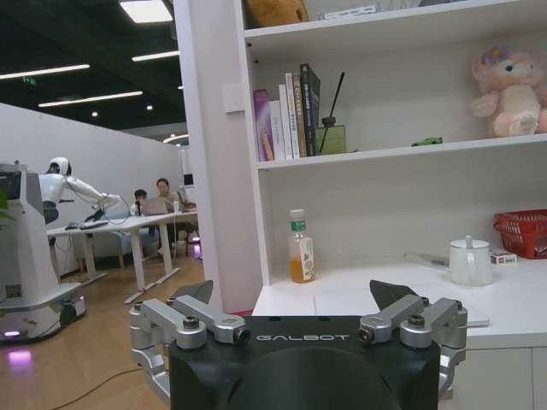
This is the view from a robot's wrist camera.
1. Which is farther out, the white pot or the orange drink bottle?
The orange drink bottle is the farther one.
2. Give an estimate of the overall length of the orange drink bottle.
I'd say 8.1 inches.
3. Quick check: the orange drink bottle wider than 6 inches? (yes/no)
No
